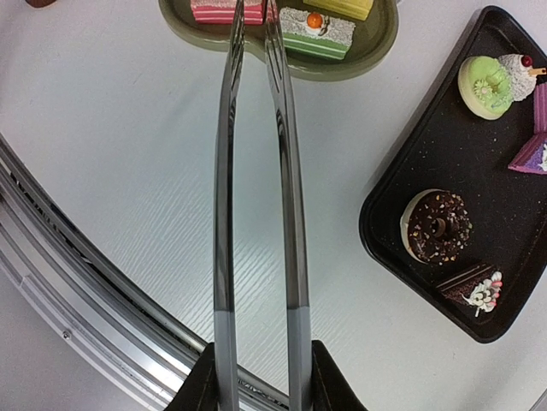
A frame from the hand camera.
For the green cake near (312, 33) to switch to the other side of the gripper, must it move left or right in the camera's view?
left

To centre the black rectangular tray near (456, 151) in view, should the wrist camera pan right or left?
right

